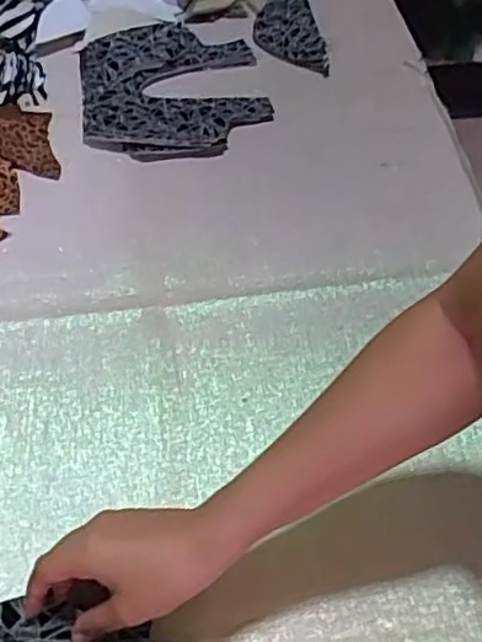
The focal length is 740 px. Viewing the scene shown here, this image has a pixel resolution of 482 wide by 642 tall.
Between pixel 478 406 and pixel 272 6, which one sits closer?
pixel 478 406

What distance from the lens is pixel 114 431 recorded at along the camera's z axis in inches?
22.86

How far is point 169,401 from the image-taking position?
59.6 cm

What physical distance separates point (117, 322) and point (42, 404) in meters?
0.092

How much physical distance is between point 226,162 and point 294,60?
6.99 inches

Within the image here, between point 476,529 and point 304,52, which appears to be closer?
point 476,529

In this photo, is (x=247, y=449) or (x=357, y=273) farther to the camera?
(x=357, y=273)

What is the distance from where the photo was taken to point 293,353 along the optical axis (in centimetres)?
62.4

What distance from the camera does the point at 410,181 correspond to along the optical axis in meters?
0.731

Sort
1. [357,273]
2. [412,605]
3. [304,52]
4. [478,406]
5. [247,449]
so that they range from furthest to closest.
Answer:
1. [304,52]
2. [357,273]
3. [247,449]
4. [412,605]
5. [478,406]

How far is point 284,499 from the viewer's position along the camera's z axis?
0.440m

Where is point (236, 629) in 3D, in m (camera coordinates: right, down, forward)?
(-0.003, 0.200, 0.509)

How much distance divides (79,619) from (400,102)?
1.967ft

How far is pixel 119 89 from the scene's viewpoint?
0.759m

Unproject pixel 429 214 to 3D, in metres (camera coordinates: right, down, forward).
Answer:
(0.180, -0.102, 0.705)

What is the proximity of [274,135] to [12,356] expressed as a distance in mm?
352

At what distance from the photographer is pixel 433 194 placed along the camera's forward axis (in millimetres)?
719

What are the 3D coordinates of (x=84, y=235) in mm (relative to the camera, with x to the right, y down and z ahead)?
(-147, -80, 681)

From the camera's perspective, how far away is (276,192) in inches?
28.50

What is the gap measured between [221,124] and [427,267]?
250 millimetres

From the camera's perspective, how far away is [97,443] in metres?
0.574

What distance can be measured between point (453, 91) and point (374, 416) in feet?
4.691

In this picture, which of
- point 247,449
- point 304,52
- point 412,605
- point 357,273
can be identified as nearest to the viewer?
point 412,605
